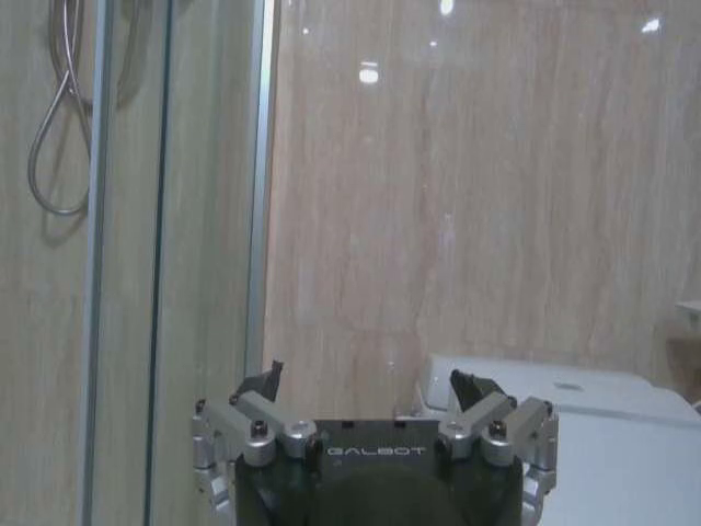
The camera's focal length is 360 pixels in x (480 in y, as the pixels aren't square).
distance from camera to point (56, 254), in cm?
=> 87.5 centimeters
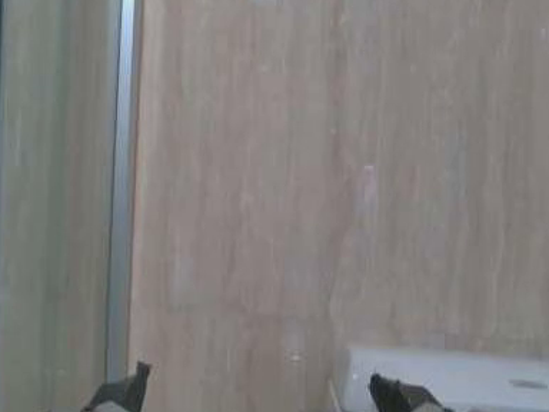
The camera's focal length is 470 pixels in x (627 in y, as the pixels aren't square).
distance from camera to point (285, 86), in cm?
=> 84.6 centimeters
